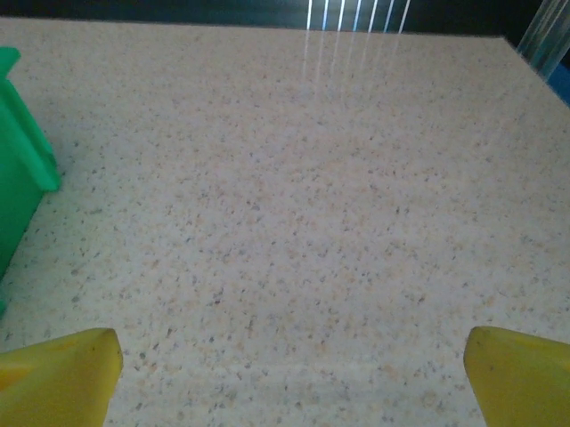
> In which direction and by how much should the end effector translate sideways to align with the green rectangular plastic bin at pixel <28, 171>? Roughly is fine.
left 16cm
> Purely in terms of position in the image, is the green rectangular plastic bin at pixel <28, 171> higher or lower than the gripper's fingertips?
higher
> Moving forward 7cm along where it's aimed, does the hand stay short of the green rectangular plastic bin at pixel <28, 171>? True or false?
true
